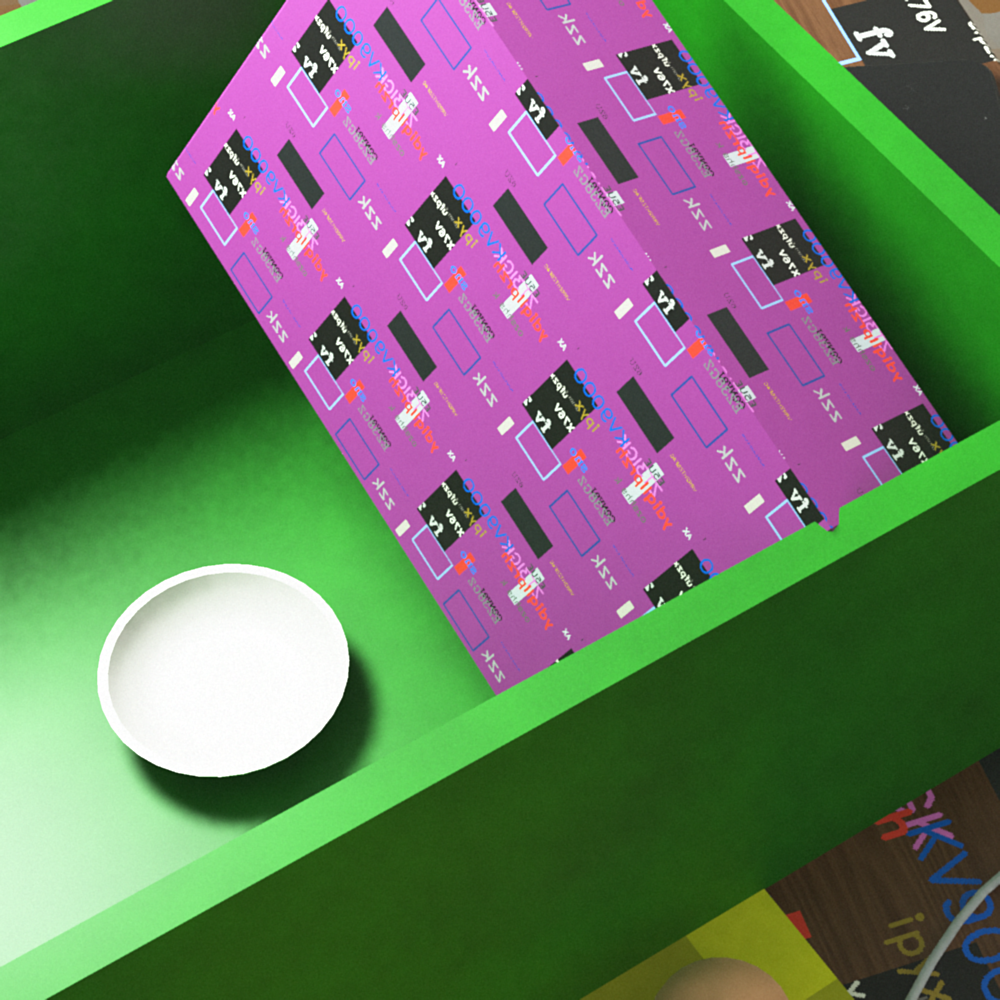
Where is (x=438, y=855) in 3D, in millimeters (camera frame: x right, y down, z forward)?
(-15, 88, 580)

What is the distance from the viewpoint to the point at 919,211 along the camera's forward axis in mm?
668

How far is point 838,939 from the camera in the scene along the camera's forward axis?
711mm

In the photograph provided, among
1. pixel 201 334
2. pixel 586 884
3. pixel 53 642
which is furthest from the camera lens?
pixel 201 334

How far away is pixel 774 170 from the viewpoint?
73.3 centimetres

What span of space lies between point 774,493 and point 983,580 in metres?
0.082

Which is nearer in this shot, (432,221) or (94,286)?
(432,221)

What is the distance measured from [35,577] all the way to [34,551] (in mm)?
11

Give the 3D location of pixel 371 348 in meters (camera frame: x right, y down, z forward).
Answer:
(-0.038, -0.045, 0.693)

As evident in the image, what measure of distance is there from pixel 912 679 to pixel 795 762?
0.136 feet

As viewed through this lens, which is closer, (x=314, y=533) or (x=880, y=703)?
(x=880, y=703)

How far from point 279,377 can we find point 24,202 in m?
0.126

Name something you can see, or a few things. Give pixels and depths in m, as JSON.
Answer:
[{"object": "bowl", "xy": [223, 670], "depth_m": 0.765}]

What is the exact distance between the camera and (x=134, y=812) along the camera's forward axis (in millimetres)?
739

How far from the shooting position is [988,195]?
2.898 ft

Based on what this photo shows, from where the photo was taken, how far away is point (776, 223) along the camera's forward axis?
0.640 metres

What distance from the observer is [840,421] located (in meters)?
0.614

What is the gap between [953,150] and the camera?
898 mm
